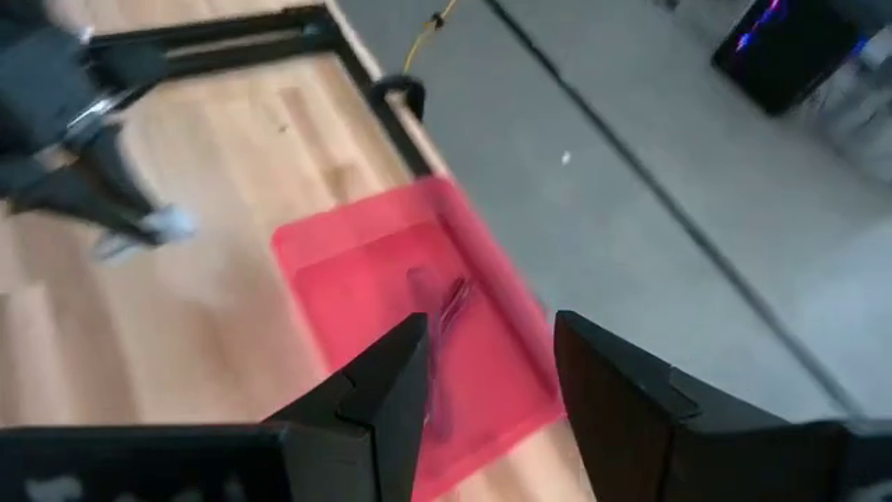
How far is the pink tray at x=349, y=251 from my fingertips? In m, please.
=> 0.381 metres
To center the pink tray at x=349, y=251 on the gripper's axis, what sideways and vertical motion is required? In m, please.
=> left: 0.119 metres, then down: 0.109 metres
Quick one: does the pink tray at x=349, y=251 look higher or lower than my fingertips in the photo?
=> higher
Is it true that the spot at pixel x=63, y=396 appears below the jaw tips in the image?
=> yes
